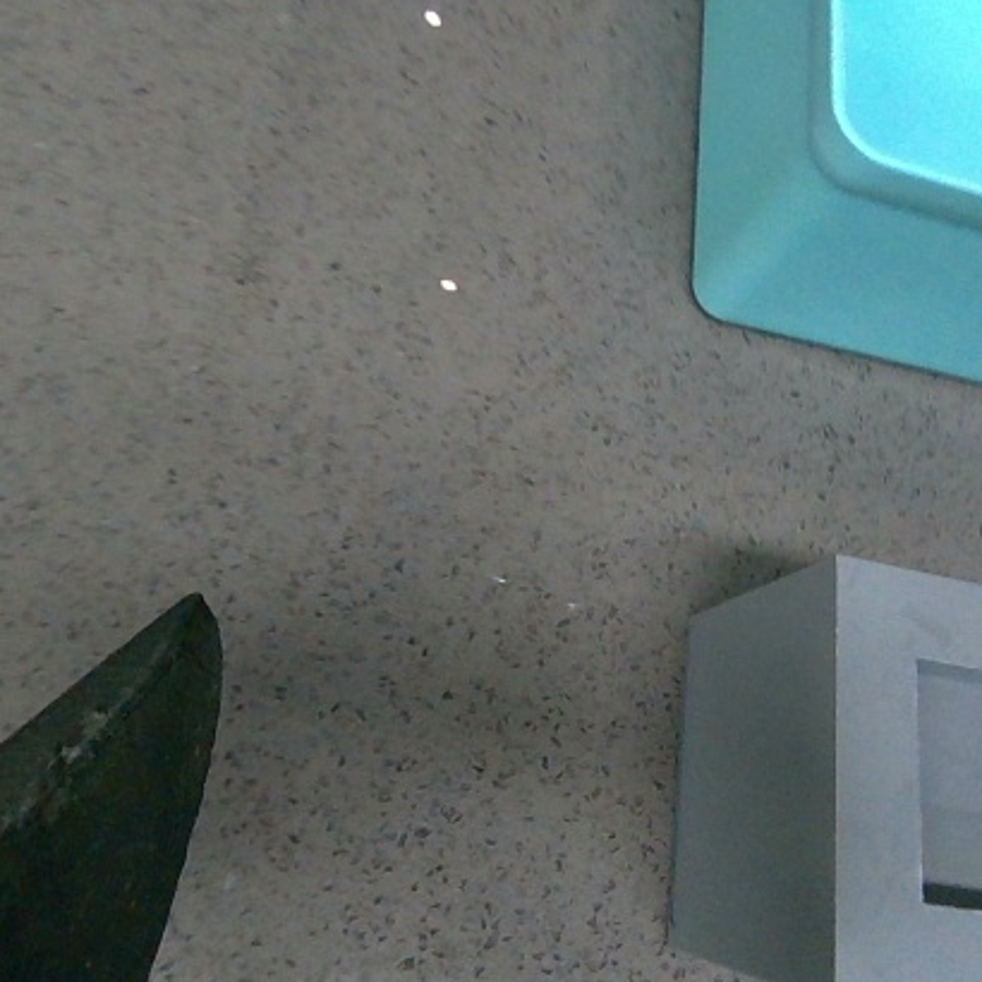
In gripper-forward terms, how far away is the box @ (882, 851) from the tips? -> Estimated 45mm.
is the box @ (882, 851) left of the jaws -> No
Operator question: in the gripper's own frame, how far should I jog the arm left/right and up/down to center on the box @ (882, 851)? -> The gripper should go 63mm to the right and 97mm down.
